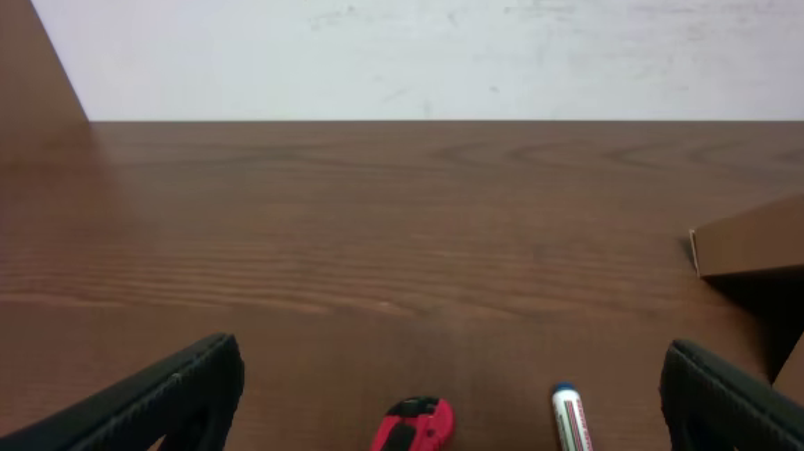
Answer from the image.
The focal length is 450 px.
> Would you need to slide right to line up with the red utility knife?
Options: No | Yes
No
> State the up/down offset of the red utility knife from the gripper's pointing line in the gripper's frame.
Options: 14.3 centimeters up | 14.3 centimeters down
14.3 centimeters down
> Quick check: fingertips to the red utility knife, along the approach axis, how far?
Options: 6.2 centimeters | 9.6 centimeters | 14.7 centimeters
9.6 centimeters
